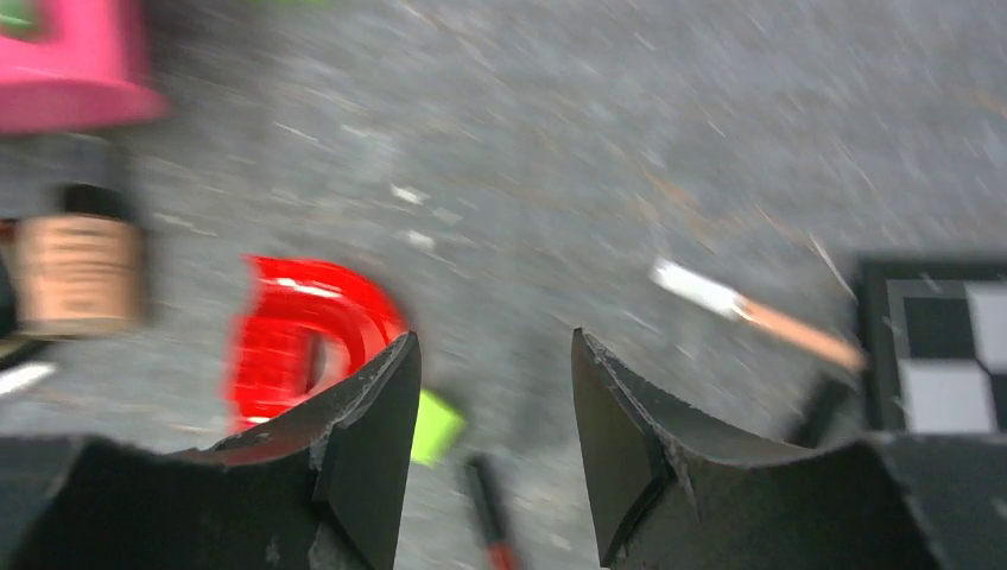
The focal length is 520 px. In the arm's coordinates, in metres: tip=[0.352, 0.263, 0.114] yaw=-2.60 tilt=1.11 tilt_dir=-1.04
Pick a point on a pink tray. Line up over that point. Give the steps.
Pink tray: at (75, 70)
Where the gripper would land: (495, 367)
Offset right in the picture: about -0.174 m
Offset up in the picture: about 0.116 m
Picture right, in the arm's axes = (cos(yaw), sin(yaw)) = (cos(-2.60), sin(-2.60)) = (-0.857, -0.516)
Picture up, in the arm's axes = (-sin(yaw), cos(yaw)) = (0.516, -0.857)
Move = offset right * picture right + offset up * picture up = -0.174 * (-0.857, -0.516) + 0.116 * (0.516, -0.857) = (0.209, -0.010) m
Target = tip + move = (0.352, 0.263) + (0.209, -0.010) = (0.561, 0.253) m
Distance to move = sqrt(0.209^2 + (-0.010)^2) = 0.209 m
Lined up already (within 0.02 m)? 0.209 >= 0.02, so no
